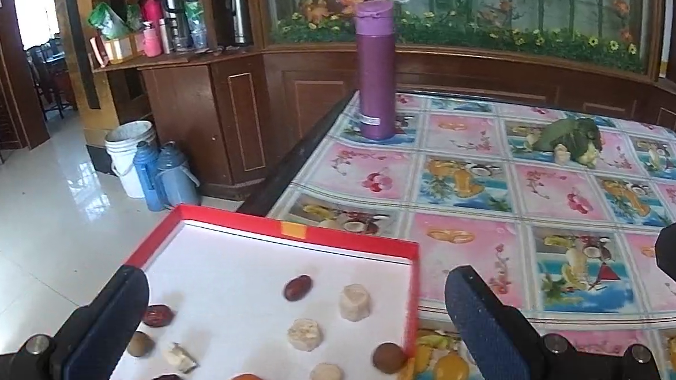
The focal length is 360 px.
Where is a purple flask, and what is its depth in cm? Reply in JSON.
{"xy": [372, 15], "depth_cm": 48.5}
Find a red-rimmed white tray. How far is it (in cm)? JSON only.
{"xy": [221, 270], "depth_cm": 33.1}
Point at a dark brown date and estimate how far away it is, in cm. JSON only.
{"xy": [299, 285], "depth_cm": 29.7}
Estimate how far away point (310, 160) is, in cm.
51.7
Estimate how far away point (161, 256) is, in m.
0.35
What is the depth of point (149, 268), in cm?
33.1
